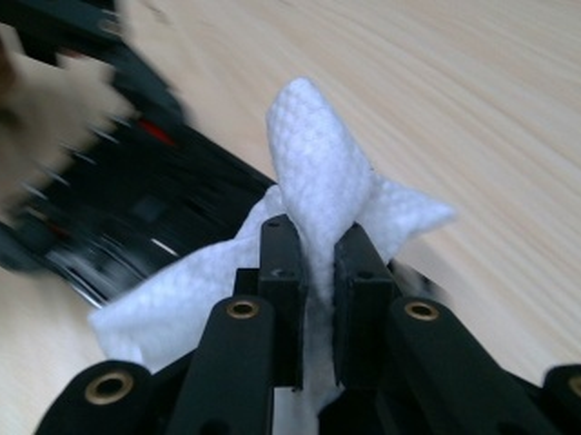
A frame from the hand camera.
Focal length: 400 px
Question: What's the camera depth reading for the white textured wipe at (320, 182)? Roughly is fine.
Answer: ~4 inches

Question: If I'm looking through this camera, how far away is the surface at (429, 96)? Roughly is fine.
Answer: ~9 inches

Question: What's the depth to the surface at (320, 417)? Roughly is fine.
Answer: ~3 inches

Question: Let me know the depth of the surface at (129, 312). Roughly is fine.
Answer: ~4 inches

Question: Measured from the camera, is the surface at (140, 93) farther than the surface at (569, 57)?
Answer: no

